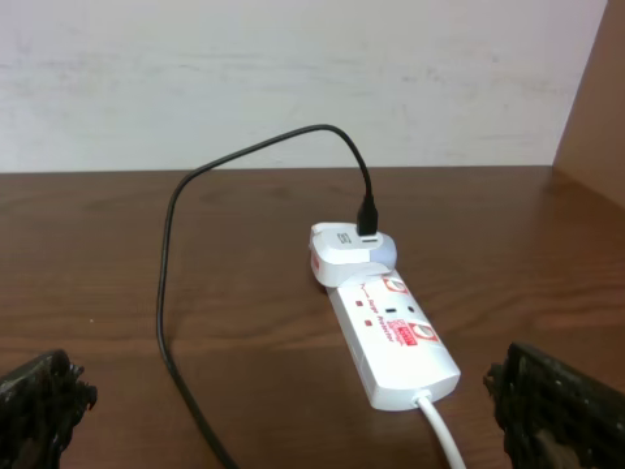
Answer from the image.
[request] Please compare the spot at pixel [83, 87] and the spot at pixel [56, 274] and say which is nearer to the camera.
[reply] spot at pixel [56, 274]
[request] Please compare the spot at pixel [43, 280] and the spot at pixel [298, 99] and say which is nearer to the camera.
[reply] spot at pixel [43, 280]
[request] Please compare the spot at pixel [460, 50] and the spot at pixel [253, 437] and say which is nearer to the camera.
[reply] spot at pixel [253, 437]
